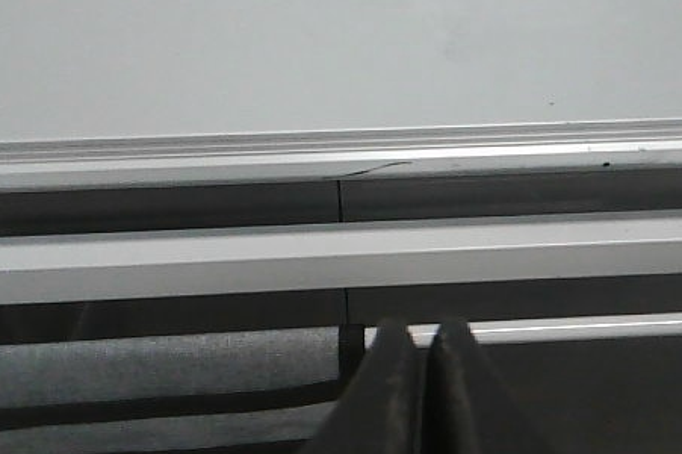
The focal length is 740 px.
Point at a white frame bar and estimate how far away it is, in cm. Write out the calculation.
Pixel: (422, 253)
Opposite edges: (420, 221), (423, 284)
Apparent size = √((423 - 420)² + (284 - 221)²) = 63 px
Actual size ≈ 2.6 cm
Depth = focal length × actual size / apparent size = 740 × 2.6 / 63 = 30.5 cm
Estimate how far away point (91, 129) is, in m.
0.264
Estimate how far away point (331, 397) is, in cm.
34.7
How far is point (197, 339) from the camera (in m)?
0.327
